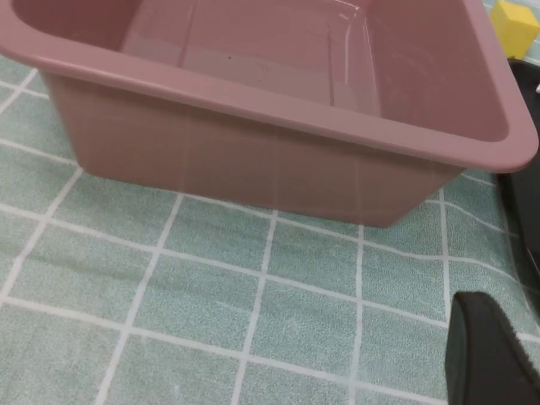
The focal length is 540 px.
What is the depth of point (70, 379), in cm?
19.0
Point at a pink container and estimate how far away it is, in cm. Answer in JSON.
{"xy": [276, 104], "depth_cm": 19.4}
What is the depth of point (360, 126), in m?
0.202
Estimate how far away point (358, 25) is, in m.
0.437
